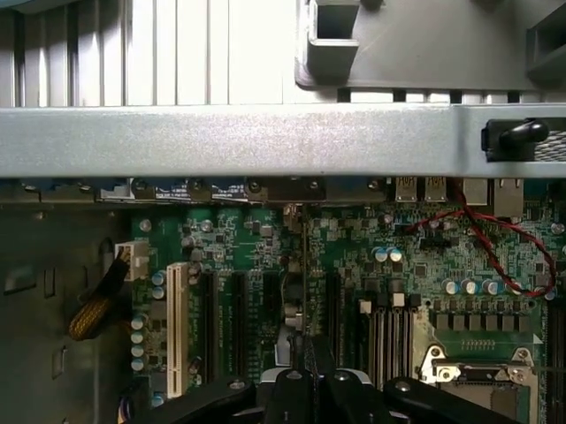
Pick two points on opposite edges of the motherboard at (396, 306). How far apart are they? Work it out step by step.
Actual size: about 27.5 cm
Opposite edges: (133, 294), (548, 314)
Size in the image = sqrt((548 - 133)^2 + (314 - 294)^2) = 415 px
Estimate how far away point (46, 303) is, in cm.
16.8
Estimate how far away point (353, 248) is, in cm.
23.0
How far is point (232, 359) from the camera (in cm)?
23.3
